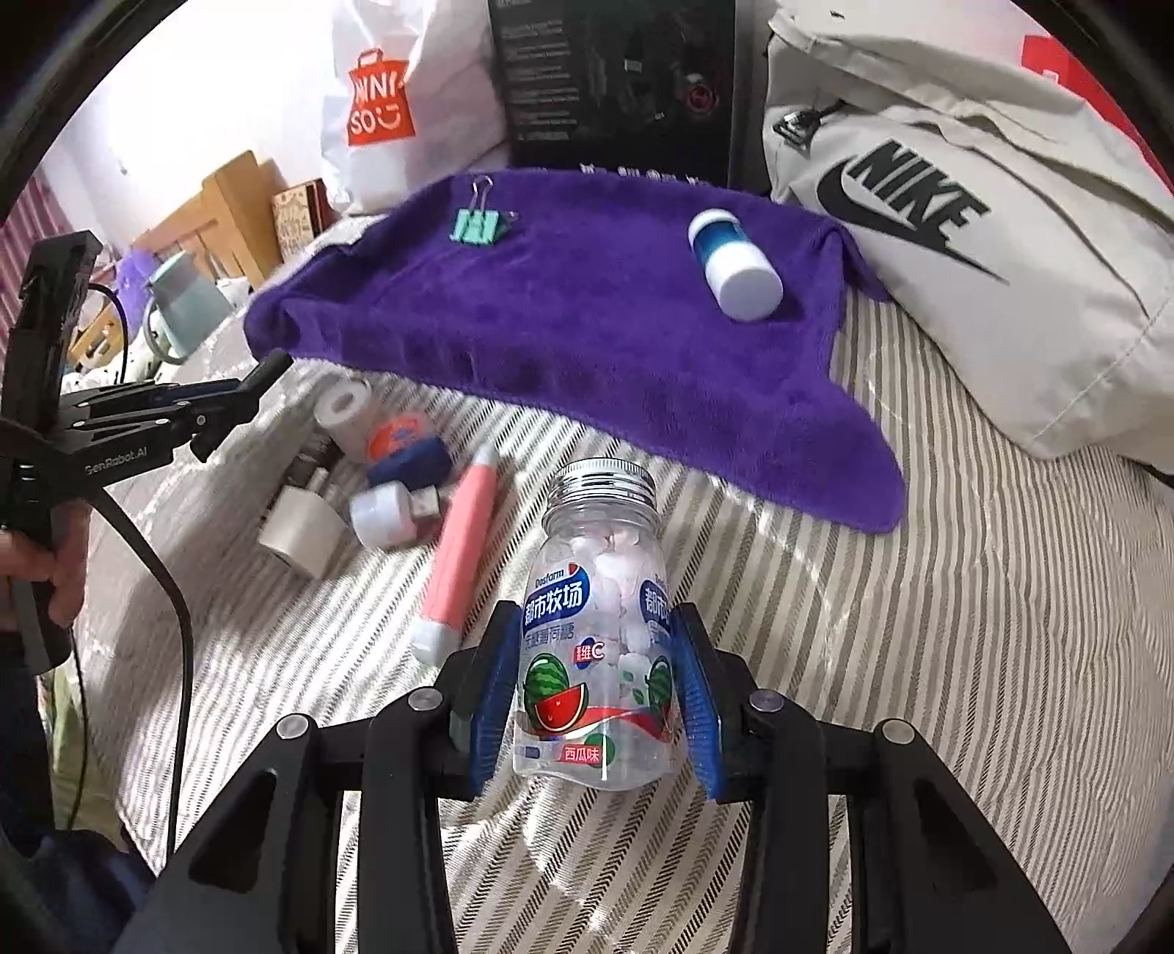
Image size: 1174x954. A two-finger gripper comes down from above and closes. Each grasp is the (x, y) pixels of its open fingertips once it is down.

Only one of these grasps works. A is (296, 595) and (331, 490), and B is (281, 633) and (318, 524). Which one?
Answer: A

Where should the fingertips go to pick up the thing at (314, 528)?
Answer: [[266, 595], [357, 481]]

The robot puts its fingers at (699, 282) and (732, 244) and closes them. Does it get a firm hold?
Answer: No

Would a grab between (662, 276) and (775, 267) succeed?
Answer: Yes

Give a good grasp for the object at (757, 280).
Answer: [[689, 314], [785, 288]]

